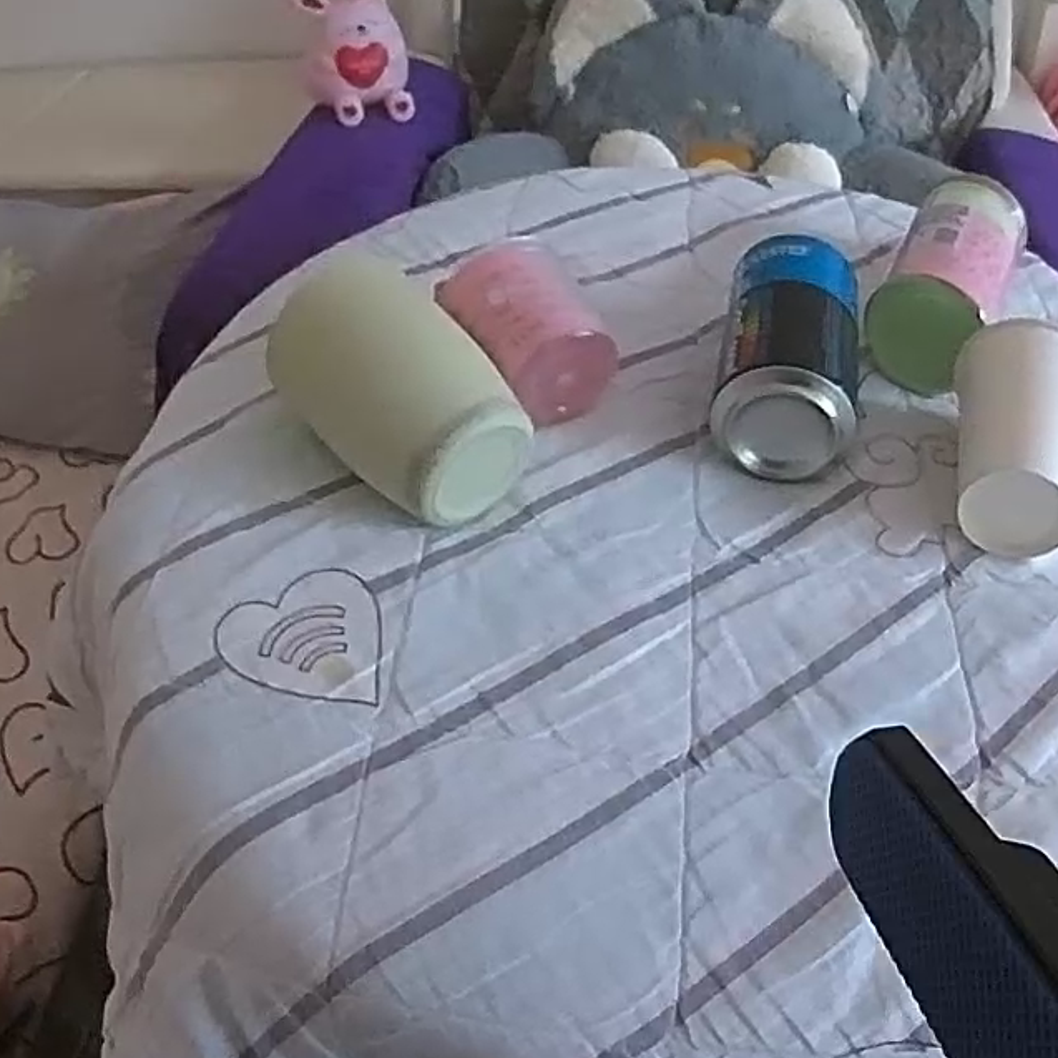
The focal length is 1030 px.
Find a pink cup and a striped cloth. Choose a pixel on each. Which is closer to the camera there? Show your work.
Pink cup: pixel (510, 298), depth ≈ 44.8 cm
Striped cloth: pixel (474, 882), depth ≈ 30.1 cm
Depths: 30.1 < 44.8
Closer: striped cloth
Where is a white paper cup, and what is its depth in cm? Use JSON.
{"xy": [1027, 379], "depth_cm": 37.3}
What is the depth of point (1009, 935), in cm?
6.9
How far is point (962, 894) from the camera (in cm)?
7.7
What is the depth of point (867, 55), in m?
1.00
